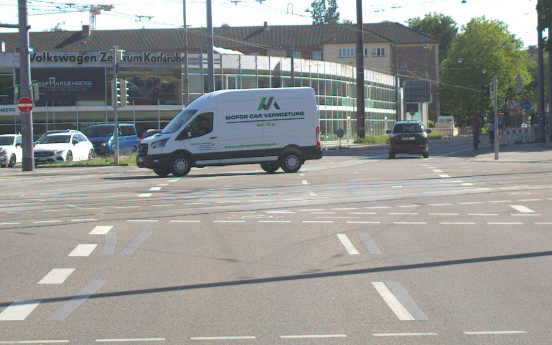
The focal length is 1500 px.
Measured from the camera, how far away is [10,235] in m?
20.6

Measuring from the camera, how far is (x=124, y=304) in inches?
528

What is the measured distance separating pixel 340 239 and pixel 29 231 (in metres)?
4.53

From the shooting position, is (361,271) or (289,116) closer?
(361,271)

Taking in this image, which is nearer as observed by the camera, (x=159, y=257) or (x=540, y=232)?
(x=159, y=257)

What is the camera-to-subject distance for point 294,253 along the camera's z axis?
729 inches

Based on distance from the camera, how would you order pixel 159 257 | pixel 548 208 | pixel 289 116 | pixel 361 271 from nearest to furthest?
pixel 361 271 → pixel 159 257 → pixel 548 208 → pixel 289 116

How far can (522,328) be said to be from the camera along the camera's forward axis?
11975 millimetres

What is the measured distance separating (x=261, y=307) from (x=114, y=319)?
1.47 metres

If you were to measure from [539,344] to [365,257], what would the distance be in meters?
7.07

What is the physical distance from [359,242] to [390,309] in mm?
6729

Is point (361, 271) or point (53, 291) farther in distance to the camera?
point (361, 271)

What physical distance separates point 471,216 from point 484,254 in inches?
239

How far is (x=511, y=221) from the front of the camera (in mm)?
23469

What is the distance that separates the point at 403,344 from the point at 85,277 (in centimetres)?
561

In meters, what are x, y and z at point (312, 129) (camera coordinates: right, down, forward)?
(1.18, -1.38, 48.16)

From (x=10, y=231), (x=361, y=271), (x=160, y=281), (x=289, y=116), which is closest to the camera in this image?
(x=160, y=281)

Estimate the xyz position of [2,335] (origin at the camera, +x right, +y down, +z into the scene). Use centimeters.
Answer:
(-210, 124, 1144)

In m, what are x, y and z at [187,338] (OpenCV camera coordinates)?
(-0.67, 1.25, 11.33)

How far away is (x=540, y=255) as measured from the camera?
1837cm

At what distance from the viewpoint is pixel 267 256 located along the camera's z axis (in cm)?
1823

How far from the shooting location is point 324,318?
40.9ft

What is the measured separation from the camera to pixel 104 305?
1336 cm
